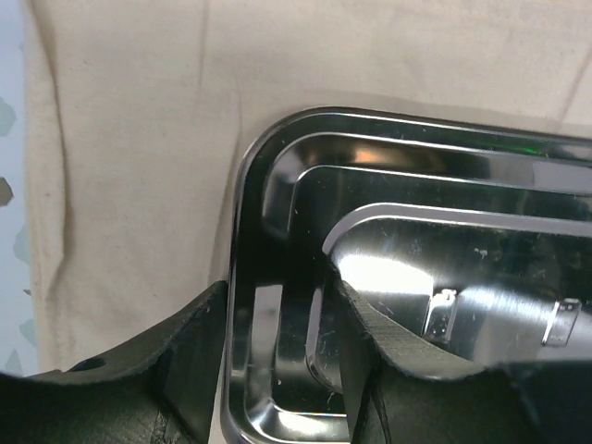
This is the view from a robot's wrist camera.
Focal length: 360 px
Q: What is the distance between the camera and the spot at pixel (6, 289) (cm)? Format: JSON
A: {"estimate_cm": 14.7}
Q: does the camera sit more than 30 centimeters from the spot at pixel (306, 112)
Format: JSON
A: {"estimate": false}
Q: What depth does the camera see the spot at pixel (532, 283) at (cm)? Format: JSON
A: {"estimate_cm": 15.6}
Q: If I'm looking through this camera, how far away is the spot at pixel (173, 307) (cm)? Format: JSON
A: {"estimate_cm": 15.1}
